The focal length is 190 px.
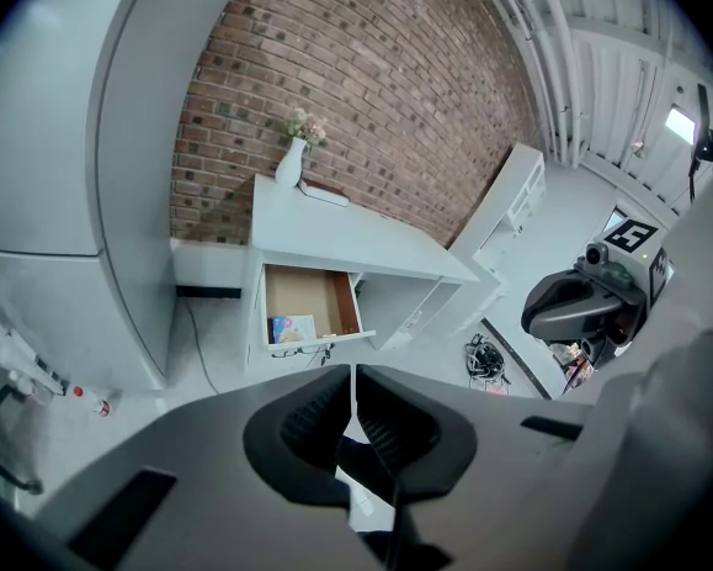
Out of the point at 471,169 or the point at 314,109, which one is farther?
the point at 471,169

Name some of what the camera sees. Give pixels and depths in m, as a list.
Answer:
- vase (290, 160): 0.676 m

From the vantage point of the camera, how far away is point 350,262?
0.521m

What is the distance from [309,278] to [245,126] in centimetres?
71.8

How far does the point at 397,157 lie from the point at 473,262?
52.59 inches

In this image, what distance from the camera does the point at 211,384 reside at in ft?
2.294

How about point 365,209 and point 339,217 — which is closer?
point 339,217

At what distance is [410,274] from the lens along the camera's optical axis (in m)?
0.726

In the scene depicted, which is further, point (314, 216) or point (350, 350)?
point (350, 350)

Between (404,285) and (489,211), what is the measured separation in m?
1.337

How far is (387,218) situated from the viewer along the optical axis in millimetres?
1199

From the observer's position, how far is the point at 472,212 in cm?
180.8

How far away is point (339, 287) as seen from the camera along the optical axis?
0.703 m

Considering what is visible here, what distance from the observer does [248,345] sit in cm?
65.8

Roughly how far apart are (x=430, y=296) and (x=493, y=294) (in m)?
0.861

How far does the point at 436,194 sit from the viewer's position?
4.507 ft

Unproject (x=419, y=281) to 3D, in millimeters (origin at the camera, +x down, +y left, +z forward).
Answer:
(-21, -376, 1086)

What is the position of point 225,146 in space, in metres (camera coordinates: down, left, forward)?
(-0.599, 0.562, 0.580)
